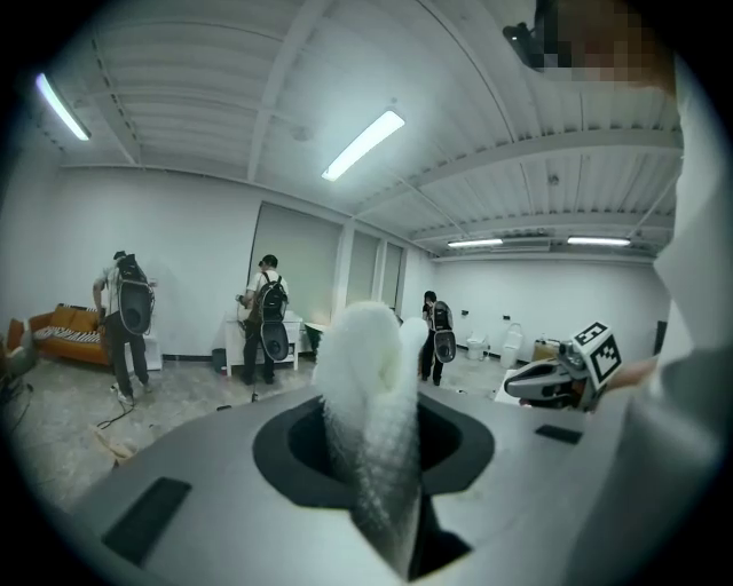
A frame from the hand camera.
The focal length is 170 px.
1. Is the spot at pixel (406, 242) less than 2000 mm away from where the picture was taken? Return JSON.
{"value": false}
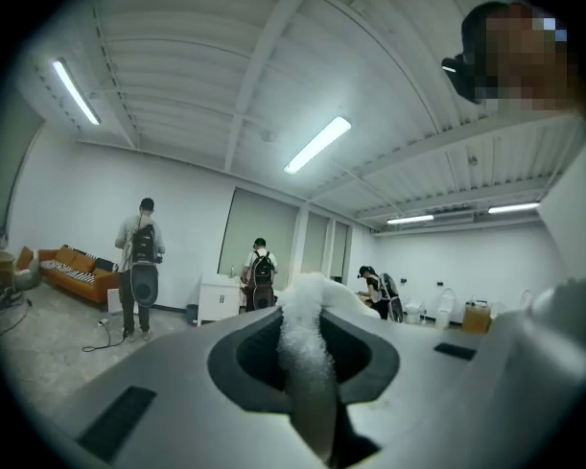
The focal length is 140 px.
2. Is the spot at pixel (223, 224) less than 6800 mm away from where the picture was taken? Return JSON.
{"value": true}
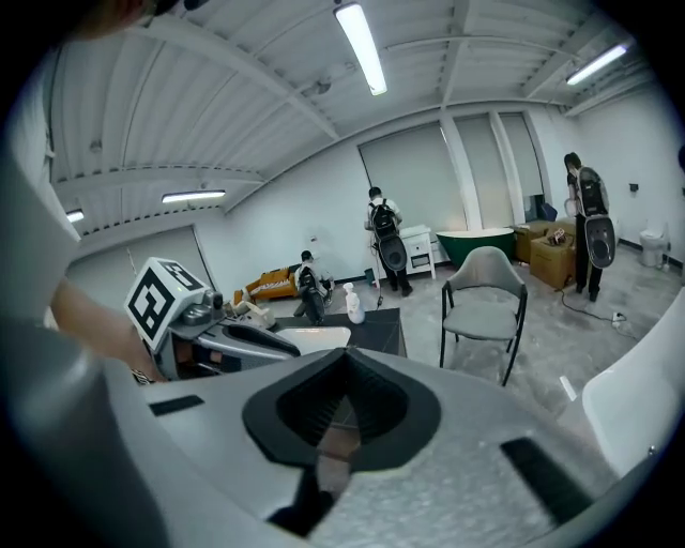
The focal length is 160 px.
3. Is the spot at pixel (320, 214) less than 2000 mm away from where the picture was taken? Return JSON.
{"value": false}
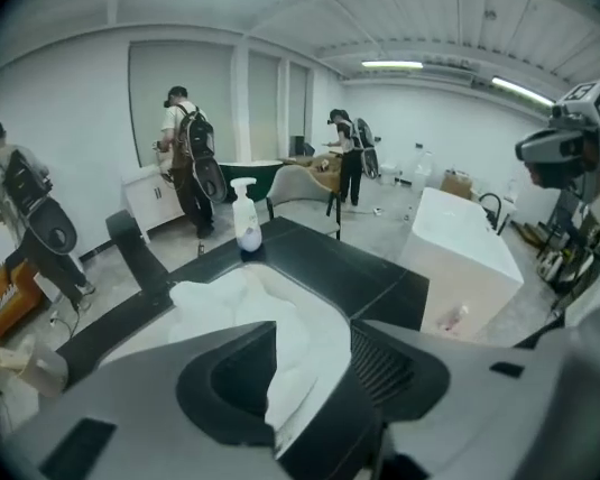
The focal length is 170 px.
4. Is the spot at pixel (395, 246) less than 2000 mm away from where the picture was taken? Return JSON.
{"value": true}
